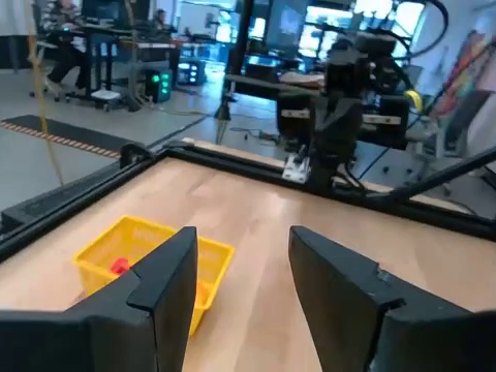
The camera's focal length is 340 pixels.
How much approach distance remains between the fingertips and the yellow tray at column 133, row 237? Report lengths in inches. Approximately 11.4 inches
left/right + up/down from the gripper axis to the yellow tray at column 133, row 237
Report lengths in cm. 11.4 centimetres left and 15.1 centimetres down
